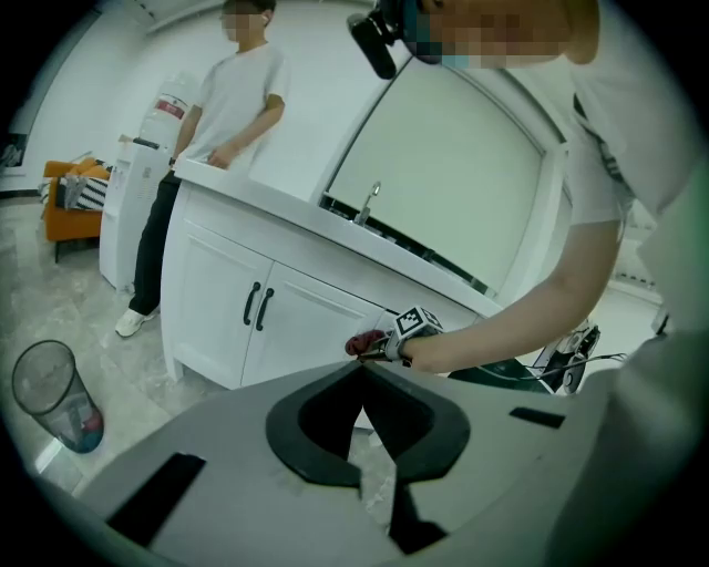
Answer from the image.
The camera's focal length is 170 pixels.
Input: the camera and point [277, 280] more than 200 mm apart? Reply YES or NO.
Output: YES
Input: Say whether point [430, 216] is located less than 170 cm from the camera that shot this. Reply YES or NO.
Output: YES
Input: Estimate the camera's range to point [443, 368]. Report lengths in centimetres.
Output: 25.1 cm
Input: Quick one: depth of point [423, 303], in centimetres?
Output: 41.0 cm
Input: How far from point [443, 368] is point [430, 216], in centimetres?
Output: 93.6 cm
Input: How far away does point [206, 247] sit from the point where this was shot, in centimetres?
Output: 32.2 cm
